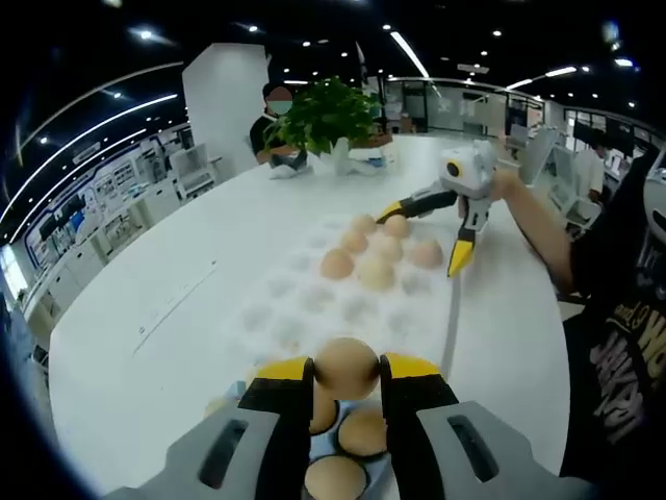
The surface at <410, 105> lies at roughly 441cm from the camera.
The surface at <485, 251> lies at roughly 32cm from the camera.
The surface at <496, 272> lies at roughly 28cm from the camera.
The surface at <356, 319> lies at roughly 22cm from the camera.
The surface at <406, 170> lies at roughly 72cm from the camera.
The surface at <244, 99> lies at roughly 252cm from the camera.
